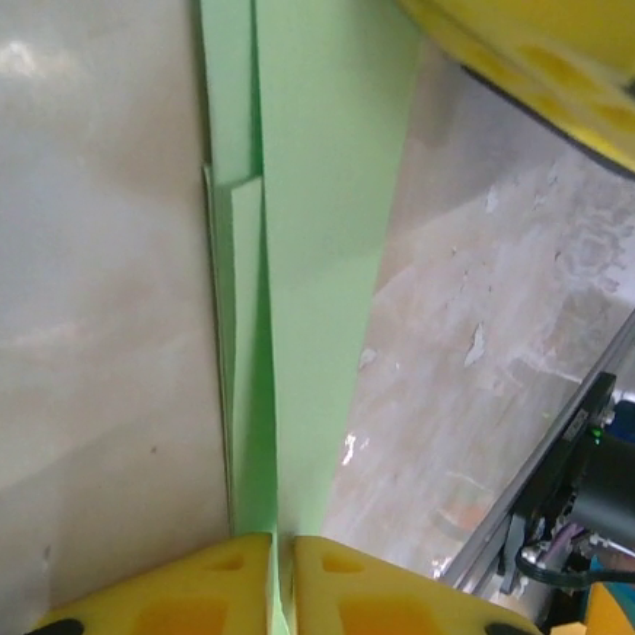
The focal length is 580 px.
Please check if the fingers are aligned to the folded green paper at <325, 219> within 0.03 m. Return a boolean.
false

